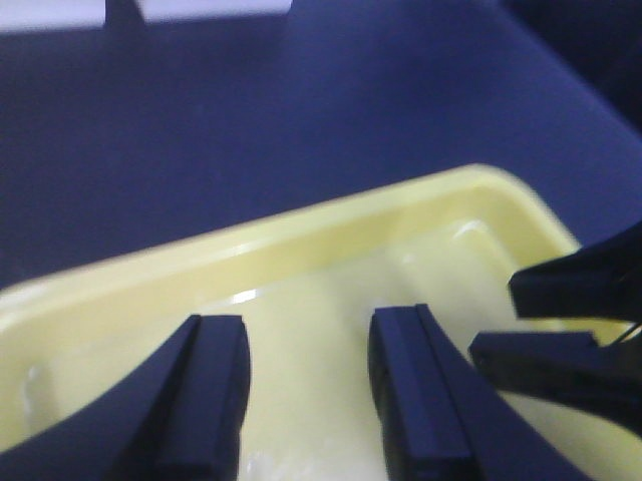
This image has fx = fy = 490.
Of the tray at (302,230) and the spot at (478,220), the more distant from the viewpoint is the spot at (478,220).
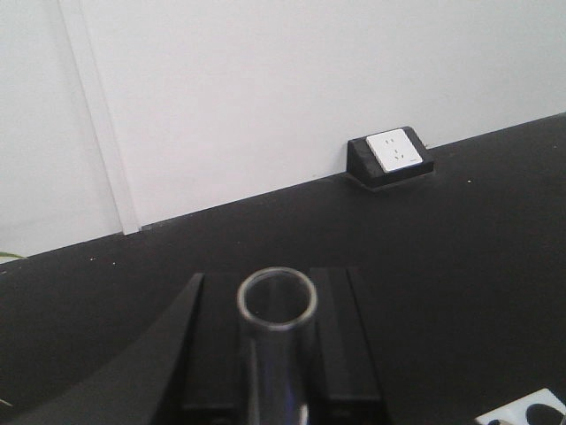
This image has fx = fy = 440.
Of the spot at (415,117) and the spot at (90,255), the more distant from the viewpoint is the spot at (415,117).
